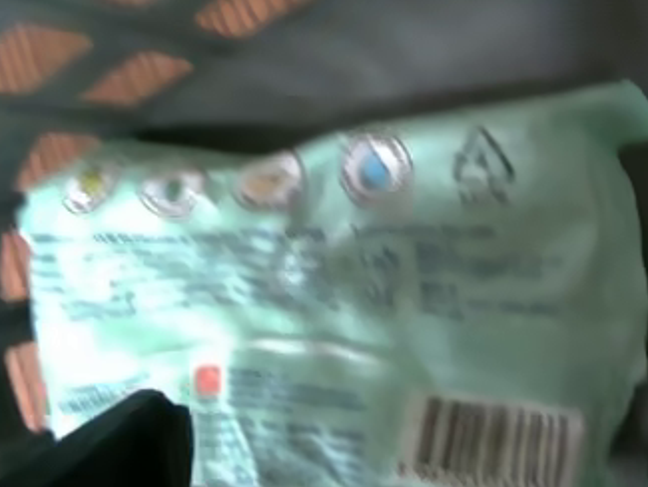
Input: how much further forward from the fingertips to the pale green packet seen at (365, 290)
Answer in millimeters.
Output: 20 millimeters
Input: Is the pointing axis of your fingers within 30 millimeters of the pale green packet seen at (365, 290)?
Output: yes
